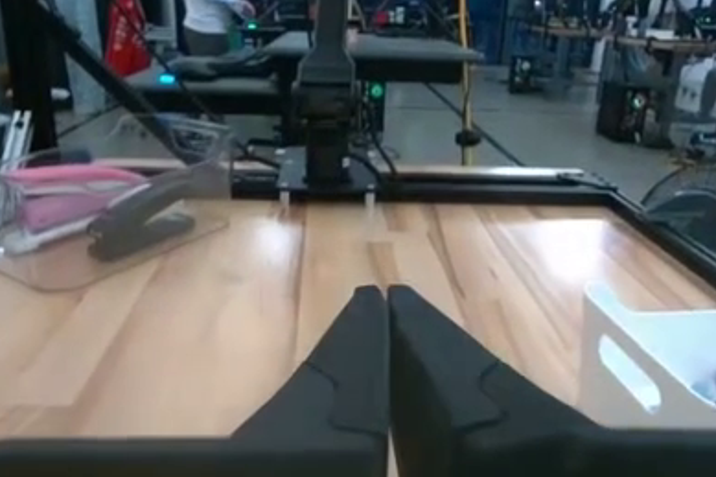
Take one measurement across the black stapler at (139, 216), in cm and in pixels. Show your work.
True size ≈ 5.4 cm
Edges: (131, 196), (151, 245)
Size in pixels = √((151 − 131)² + (245 − 196)²) = 53 px
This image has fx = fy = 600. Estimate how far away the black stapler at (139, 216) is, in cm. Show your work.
Depth = focal length × true size / size in pixels = 600 × 5.4 / 53 = 61.1 cm
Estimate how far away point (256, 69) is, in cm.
136.6
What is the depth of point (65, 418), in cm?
36.3
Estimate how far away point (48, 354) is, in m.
0.428
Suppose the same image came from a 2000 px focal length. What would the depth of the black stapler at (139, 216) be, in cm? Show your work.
Depth = focal length × true size / size in pixels = 2000 × 5.4 / 53 = 203.8 cm
